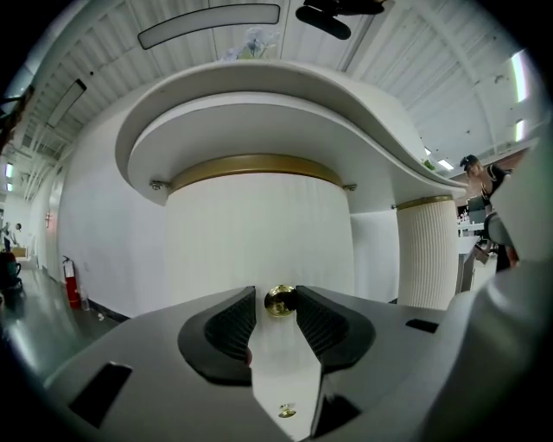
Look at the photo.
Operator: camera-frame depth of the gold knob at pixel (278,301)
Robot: 10.4 cm.
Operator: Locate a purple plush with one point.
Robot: There isn't a purple plush in this view.
